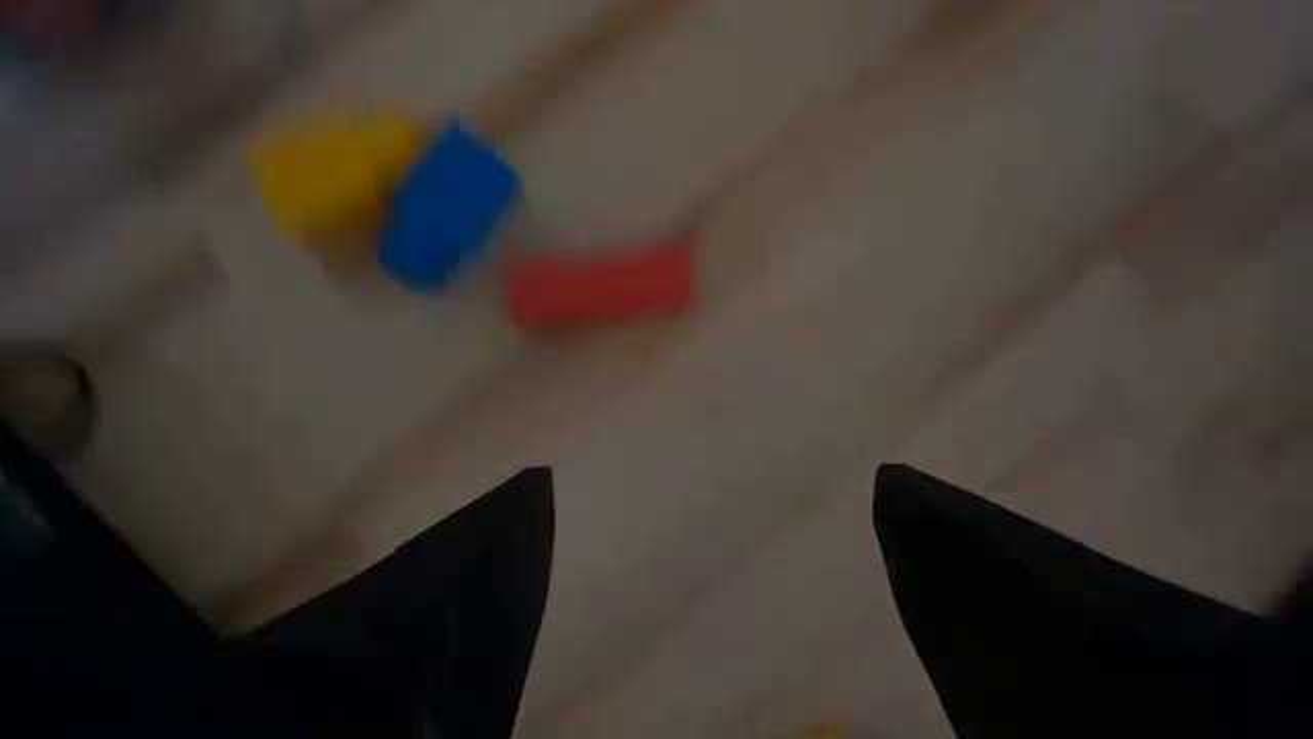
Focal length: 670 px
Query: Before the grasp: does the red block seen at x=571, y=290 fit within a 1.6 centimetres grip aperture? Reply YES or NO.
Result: NO.
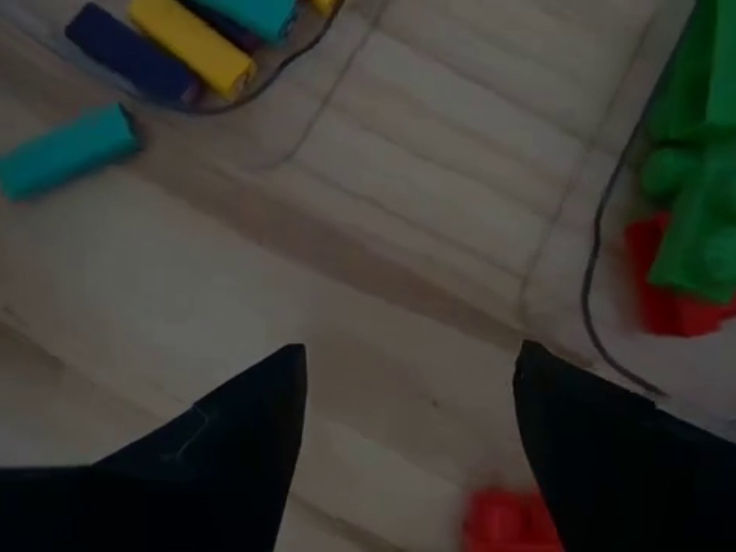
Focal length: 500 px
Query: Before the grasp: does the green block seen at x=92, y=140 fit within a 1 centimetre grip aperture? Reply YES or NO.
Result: NO.
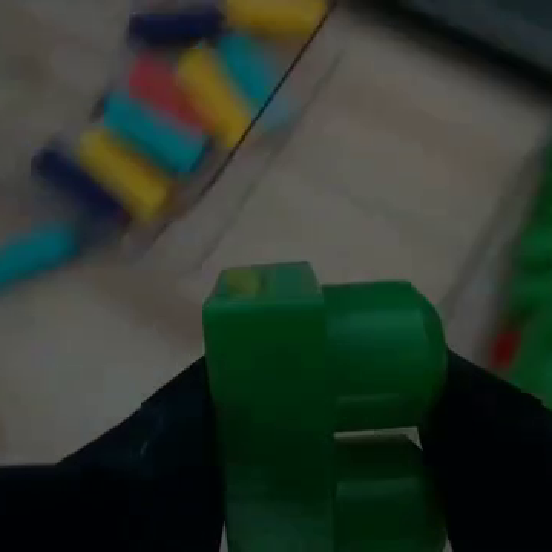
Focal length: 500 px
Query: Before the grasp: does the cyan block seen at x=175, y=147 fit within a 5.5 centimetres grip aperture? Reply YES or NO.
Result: YES.
